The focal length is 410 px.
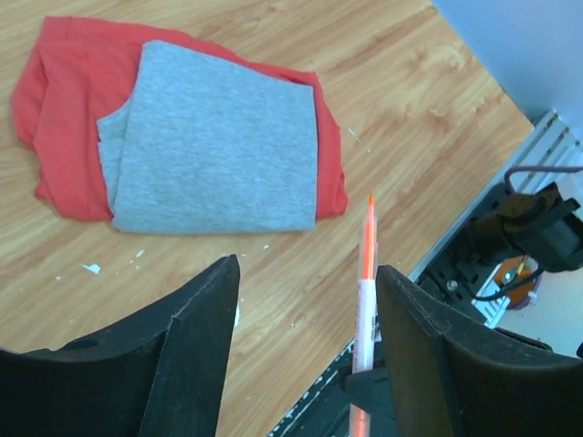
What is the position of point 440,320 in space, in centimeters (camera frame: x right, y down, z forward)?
(3.3, 2.3, 8.9)

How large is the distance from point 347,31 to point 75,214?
419mm

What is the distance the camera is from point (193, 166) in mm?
393

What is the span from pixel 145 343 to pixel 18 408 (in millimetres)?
31

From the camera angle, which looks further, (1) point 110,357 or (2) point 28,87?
(2) point 28,87

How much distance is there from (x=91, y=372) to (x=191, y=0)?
0.526 m

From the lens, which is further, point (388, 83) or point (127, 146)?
point (388, 83)

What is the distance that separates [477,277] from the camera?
0.509m

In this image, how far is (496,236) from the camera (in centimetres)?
47.1

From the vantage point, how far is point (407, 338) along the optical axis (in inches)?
3.74

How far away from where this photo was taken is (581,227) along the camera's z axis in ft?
1.289

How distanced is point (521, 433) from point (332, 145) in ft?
1.395

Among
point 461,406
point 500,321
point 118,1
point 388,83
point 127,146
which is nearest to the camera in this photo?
point 461,406

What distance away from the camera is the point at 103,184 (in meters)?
0.379

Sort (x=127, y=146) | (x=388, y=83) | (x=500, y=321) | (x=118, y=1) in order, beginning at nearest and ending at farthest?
(x=127, y=146), (x=118, y=1), (x=500, y=321), (x=388, y=83)

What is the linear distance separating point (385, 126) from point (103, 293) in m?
0.387

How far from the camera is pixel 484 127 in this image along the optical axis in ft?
1.958

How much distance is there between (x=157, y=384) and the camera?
0.245 ft

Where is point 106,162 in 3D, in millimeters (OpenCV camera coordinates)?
(-169, -52, 375)

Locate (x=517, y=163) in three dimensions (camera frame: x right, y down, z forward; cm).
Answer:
(34.5, -8.5, 60.0)

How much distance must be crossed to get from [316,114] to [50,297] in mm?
322

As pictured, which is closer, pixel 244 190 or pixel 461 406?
pixel 461 406

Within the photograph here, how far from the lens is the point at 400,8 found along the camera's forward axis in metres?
0.606
